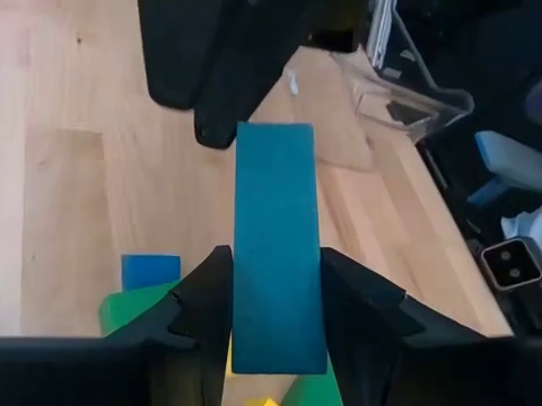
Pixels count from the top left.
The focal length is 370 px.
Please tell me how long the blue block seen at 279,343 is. Approximately 66 mm.
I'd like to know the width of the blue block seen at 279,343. My estimate is 22 mm.
